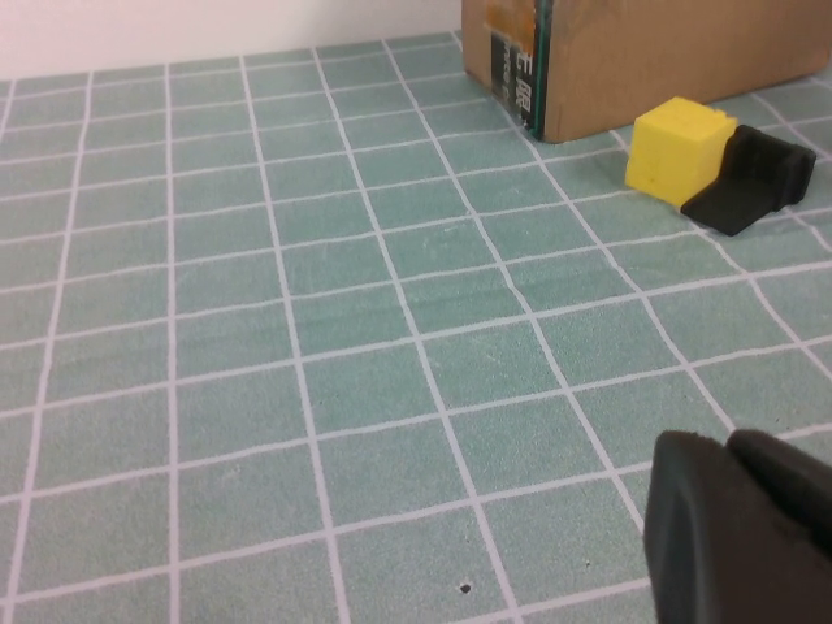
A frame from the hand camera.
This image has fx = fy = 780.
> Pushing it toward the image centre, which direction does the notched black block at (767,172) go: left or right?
left
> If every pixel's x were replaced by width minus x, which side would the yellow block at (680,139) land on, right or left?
left
